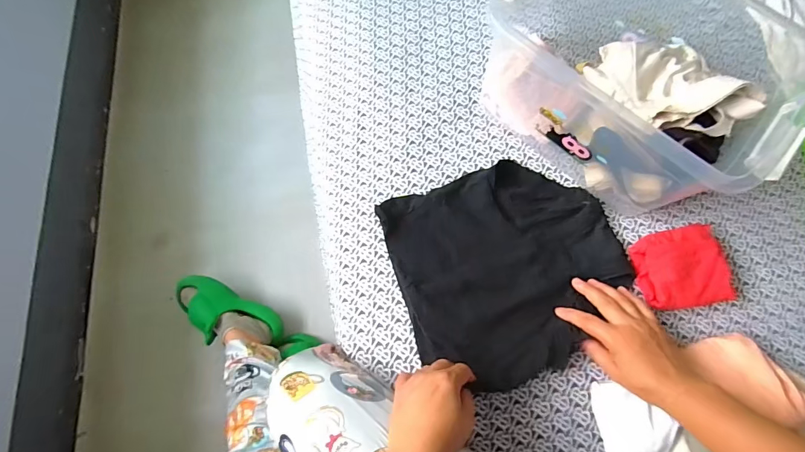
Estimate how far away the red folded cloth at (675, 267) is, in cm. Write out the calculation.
Opposite edges: (635, 284), (728, 262)
Actual span ~ 12.4 cm
Apparent span = sqrt((728 - 635)**2 + (284 - 262)**2) = 96 px
Focal length ~ 410 px
Depth = focal length * actual span / apparent span = 410 * 12.4 / 96 = 53.0 cm
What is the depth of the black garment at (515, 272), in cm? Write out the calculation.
Opposite edges: (409, 317), (622, 243)
Actual span ~ 29.1 cm
Apparent span = sqrt((622 - 409)**2 + (317 - 243)**2) = 225 px
Depth = focal length * actual span / apparent span = 410 * 29.1 / 225 = 53.0 cm
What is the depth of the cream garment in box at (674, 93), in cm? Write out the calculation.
Opposite edges: (601, 46), (733, 125)
Actual span ~ 18.3 cm
Apparent span = sqrt((733 - 601)**2 + (125 - 46)**2) = 154 px
Depth = focal length * actual span / apparent span = 410 * 18.3 / 154 = 48.7 cm
